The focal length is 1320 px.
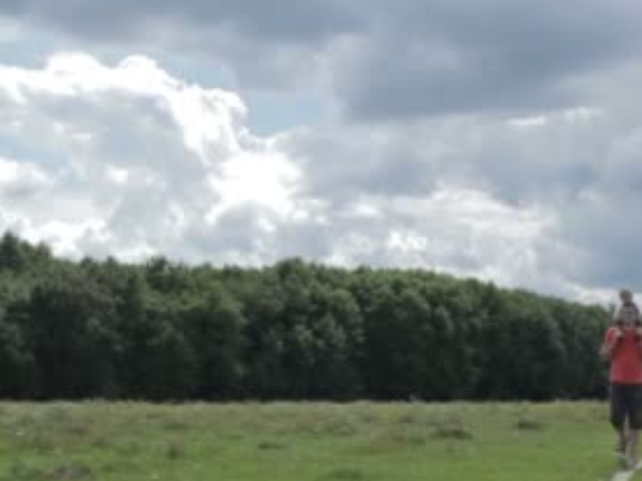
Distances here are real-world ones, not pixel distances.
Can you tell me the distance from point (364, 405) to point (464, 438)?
20231 mm

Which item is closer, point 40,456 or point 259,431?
point 40,456

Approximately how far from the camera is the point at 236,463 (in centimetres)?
2996

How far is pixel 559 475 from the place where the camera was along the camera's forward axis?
86.3 ft

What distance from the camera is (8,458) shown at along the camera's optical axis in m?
30.1

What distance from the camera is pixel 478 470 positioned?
2805 centimetres

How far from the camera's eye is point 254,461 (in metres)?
30.4

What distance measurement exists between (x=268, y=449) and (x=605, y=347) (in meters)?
9.80

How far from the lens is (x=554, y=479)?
83.1 ft

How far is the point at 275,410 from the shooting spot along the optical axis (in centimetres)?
4974

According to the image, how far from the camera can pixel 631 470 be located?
2747 cm

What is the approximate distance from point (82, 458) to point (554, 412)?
991 inches

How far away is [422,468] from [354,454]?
4164 millimetres

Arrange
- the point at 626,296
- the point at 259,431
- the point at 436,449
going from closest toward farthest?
the point at 626,296 → the point at 436,449 → the point at 259,431

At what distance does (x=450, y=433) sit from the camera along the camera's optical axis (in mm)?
37766

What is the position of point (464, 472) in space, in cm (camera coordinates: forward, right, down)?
(2762, 300, 488)

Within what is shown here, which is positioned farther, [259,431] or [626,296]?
[259,431]

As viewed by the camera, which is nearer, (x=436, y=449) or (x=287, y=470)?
(x=287, y=470)

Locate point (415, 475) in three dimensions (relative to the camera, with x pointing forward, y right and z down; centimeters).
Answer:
(2732, 195, 487)

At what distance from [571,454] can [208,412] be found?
60.8 ft

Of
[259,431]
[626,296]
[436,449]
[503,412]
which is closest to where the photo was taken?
[626,296]

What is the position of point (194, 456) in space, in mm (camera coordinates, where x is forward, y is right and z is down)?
(31474, -2997, 5132)

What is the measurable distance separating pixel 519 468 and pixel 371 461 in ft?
12.6
